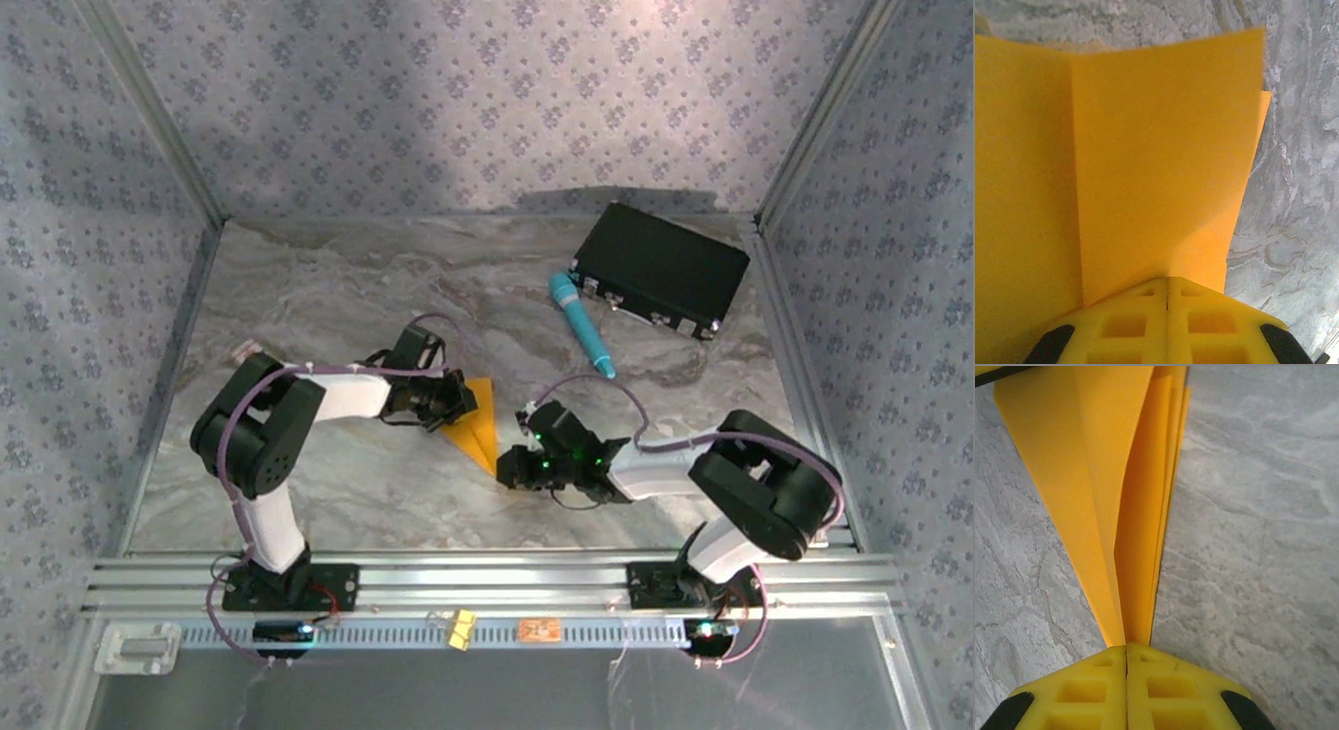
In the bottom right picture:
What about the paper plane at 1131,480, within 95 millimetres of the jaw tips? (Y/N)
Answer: Y
